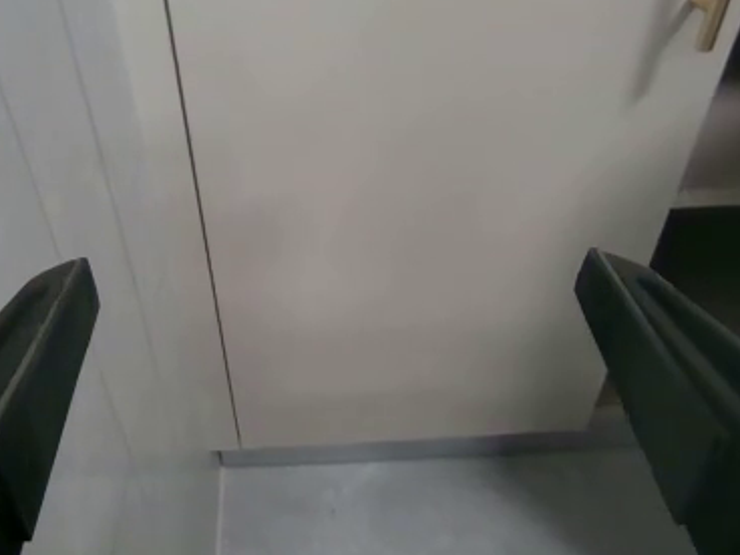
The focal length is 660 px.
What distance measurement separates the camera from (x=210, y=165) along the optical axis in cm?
48.3

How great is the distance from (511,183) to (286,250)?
18.9 centimetres

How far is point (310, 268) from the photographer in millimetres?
562

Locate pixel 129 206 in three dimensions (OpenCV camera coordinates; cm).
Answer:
(-15.0, -4.5, 39.3)

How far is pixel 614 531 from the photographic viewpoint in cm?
78.4

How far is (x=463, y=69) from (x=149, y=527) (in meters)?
0.379

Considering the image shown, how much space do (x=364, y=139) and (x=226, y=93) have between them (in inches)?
4.25

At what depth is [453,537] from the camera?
0.764 meters

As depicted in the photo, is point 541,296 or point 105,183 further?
point 541,296

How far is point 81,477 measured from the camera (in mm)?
288

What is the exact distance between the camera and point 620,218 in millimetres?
583

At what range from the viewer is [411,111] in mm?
488

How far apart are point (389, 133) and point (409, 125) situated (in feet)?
0.051

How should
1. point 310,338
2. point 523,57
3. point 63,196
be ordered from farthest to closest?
point 310,338 > point 523,57 > point 63,196

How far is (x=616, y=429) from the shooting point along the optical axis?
82.4cm

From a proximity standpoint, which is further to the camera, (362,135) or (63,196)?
(362,135)

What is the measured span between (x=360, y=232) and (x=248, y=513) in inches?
16.06

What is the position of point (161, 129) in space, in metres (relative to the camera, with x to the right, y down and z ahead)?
(-0.149, -0.106, 0.455)

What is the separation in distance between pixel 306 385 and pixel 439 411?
0.506 feet

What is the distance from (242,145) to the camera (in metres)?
0.479

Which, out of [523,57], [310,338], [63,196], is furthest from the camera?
[310,338]

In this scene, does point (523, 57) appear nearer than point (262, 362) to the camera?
Yes

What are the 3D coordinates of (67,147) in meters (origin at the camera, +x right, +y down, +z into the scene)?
(-0.139, -0.060, 0.288)
